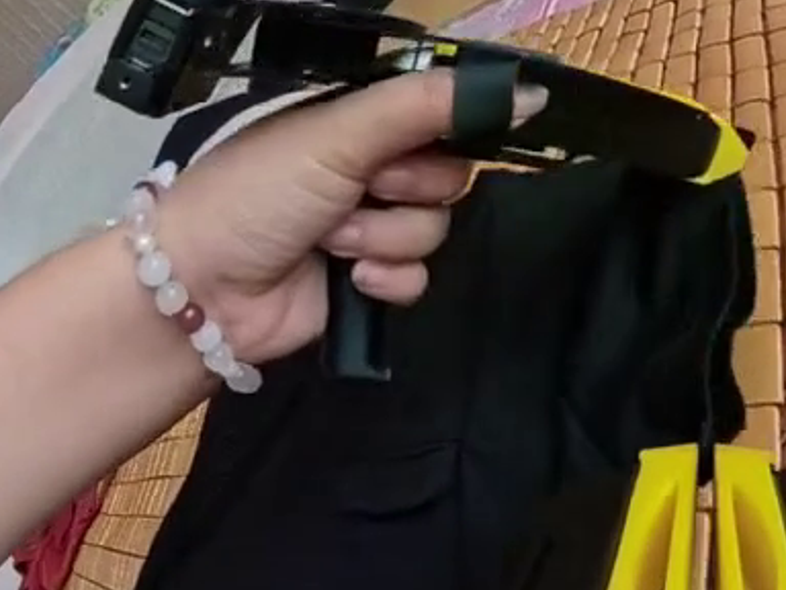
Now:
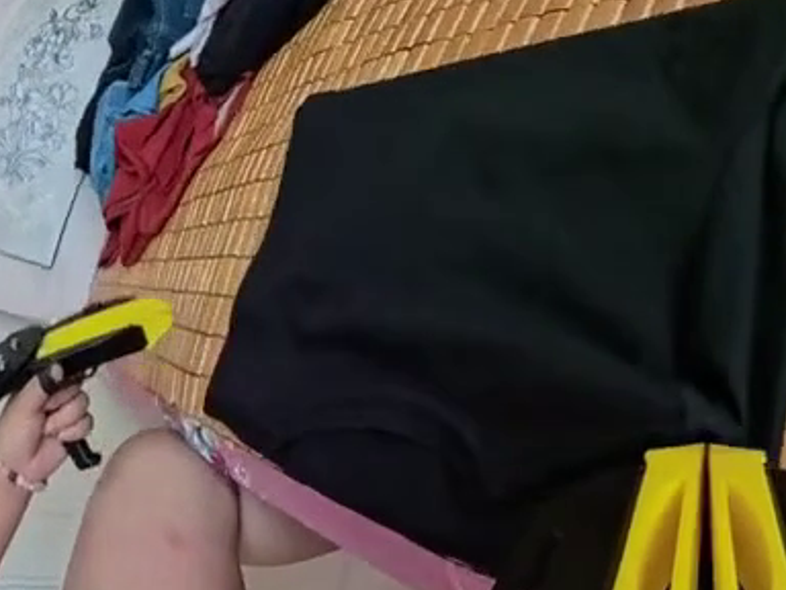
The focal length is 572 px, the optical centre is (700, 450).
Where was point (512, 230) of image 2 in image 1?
out of view
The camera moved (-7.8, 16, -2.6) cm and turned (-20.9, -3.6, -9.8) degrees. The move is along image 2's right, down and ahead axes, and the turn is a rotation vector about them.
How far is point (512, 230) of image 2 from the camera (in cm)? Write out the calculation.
In image 1: out of view, so can't triangulate
Estimated depth ≈ 27.9 cm
